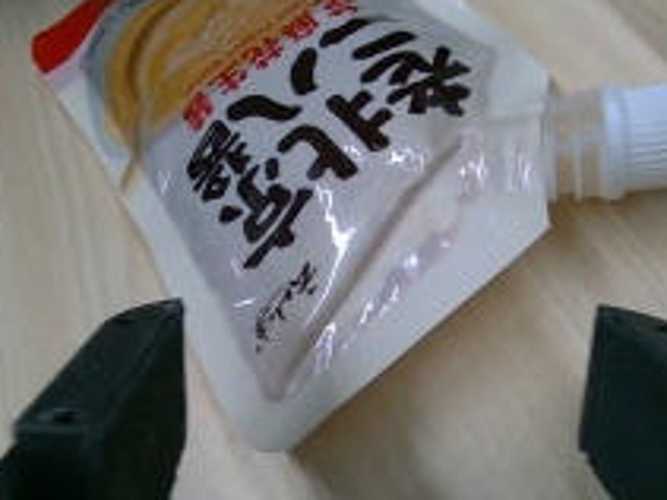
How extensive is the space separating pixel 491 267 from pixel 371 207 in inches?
1.01

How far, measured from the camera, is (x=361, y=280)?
5.22 inches

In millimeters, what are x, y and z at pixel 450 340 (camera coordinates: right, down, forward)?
(22, 17, 127)

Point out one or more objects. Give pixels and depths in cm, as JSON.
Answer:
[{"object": "pouch", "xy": [314, 169], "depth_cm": 13.8}, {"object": "white screw cap", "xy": [652, 134], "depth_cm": 12.2}]

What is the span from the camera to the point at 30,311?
0.539 feet

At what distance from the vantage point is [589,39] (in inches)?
5.94

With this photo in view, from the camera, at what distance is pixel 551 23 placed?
15.7 centimetres

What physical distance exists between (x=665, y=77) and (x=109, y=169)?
0.127 m

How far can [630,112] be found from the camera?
0.125 metres

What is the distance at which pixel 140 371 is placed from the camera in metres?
0.077

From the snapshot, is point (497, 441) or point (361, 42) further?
point (361, 42)

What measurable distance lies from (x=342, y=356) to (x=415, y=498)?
1.18 inches

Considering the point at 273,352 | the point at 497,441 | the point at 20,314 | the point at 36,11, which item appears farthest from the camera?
the point at 36,11

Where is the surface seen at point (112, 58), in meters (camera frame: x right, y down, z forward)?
(-0.056, -0.048, 0.175)

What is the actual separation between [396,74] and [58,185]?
0.098 metres

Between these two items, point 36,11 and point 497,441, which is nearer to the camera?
point 497,441

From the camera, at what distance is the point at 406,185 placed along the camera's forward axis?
13.2 centimetres

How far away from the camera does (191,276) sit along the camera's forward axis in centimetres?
14.9
